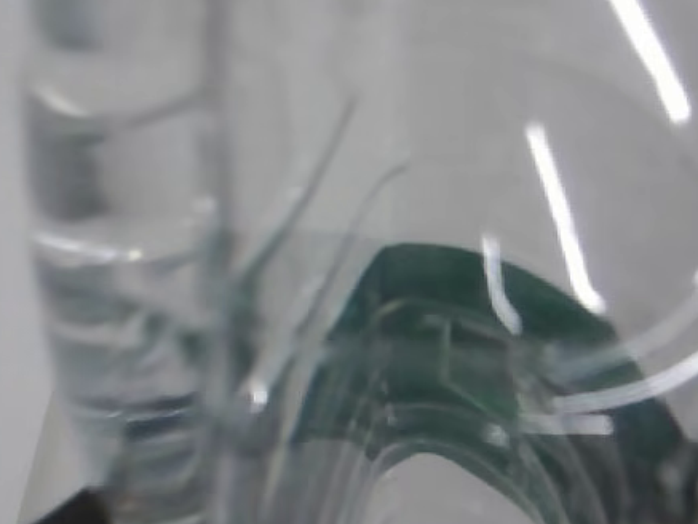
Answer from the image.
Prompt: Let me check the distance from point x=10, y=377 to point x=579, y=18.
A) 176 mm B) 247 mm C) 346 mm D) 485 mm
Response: C

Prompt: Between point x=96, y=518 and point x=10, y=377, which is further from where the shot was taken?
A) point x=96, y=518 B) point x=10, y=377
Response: B

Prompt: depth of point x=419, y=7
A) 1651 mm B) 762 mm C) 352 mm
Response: C

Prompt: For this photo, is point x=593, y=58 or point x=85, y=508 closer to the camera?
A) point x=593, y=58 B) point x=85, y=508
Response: B

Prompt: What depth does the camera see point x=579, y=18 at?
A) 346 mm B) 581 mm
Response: A

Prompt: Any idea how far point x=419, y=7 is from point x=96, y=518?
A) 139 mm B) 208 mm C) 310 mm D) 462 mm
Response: C

